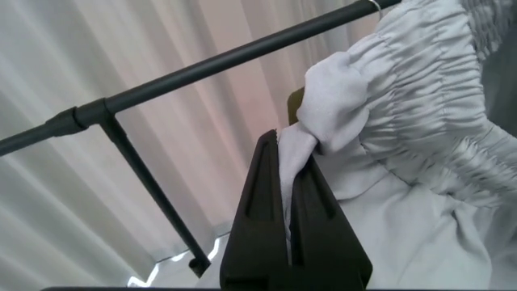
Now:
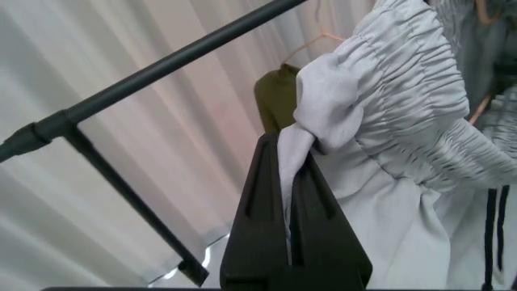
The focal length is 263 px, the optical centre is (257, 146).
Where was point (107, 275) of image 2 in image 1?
[120, 248]
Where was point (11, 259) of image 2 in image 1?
[38, 217]
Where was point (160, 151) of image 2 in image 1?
[187, 139]
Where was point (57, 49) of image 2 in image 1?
[106, 28]
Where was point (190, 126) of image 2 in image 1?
[219, 119]
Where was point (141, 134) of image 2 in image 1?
[171, 120]
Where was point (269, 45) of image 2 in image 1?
[312, 49]
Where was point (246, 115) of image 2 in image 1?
[277, 117]
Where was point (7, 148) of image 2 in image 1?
[47, 129]
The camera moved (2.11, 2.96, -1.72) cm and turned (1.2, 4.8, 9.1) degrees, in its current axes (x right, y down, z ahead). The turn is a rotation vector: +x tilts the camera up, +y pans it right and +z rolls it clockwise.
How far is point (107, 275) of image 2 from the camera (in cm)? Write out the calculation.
In image 1: (120, 248)
Lens distortion: small
Without the rotation = (120, 248) rotated by (-1.2, -4.8, -9.1) degrees = (109, 283)
Parallax in y = 283 - 275 = 8 px, too small to triangulate
Depth by eye: about 131.4 cm
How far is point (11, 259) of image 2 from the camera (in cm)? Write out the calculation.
In image 1: (38, 217)
Lens distortion: small
Without the rotation = (38, 217) rotated by (-1.2, -4.8, -9.1) degrees = (12, 267)
Parallax in y = 267 - 259 = 8 px, too small to triangulate
Depth by eye: about 109.2 cm
